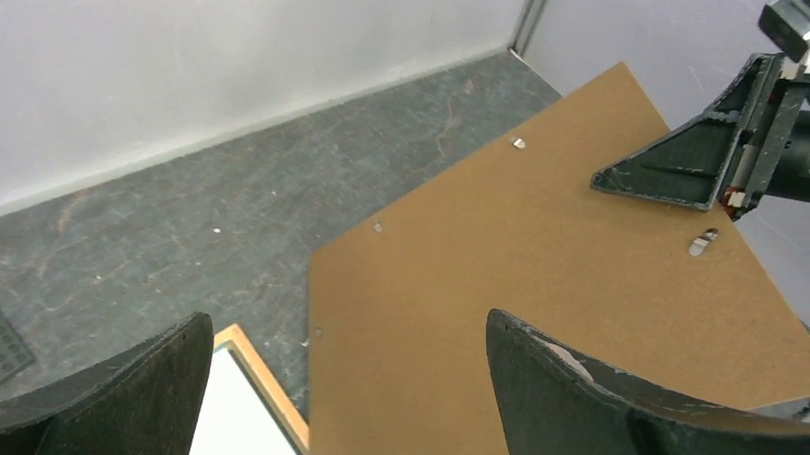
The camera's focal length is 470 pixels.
[INFO] the backing board seen at column 501, row 237 sideways distance from gripper: right: 138 millimeters
[INFO] the backing board seen at column 501, row 237 forward distance from tips along the tool axis: 209 millimeters
[INFO] the small metal clip seen at column 708, row 235 horizontal offset from tool tip: right: 240 millimeters
